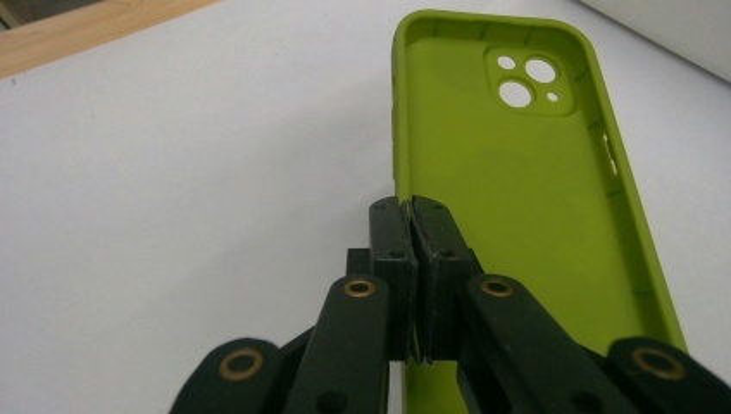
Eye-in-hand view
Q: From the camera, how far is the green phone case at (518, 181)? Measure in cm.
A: The depth is 11.1 cm.
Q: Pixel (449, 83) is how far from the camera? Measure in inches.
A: 5.2 in, roughly.
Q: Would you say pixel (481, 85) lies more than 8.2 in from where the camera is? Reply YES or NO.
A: NO
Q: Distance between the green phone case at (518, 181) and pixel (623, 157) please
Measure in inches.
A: approx 1.2 in
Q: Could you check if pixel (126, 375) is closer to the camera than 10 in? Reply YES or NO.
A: YES
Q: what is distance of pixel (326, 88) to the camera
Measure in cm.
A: Pixel (326, 88) sits about 24.4 cm away.
